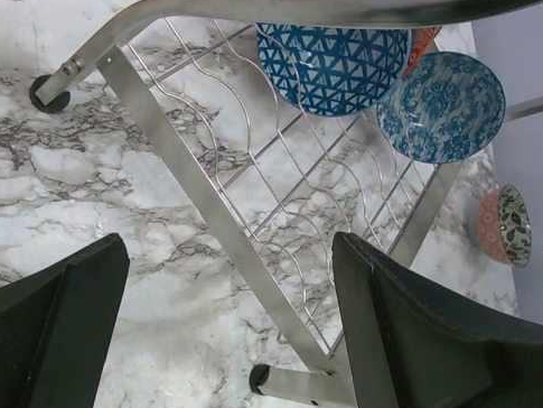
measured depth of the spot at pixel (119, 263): 5.4 inches
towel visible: no
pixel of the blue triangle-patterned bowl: (334, 47)
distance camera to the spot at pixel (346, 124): 19.1 inches
